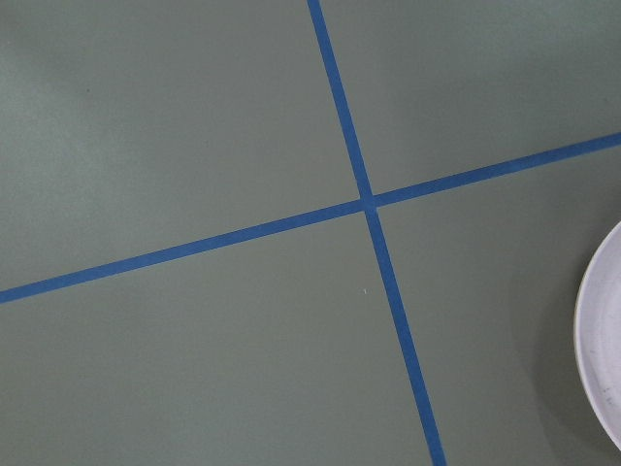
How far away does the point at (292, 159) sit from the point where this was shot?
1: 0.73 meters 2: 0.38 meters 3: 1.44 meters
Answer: 2
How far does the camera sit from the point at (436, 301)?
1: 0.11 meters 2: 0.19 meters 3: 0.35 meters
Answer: 3
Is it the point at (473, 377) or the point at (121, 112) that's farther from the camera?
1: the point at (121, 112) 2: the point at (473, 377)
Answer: 1
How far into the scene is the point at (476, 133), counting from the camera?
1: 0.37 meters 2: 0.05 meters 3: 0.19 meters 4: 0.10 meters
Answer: 1
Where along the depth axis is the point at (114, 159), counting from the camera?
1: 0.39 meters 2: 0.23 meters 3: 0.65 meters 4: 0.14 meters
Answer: 1
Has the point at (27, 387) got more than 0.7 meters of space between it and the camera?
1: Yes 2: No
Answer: 2
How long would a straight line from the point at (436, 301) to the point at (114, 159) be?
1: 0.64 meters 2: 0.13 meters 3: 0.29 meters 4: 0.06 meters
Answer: 3
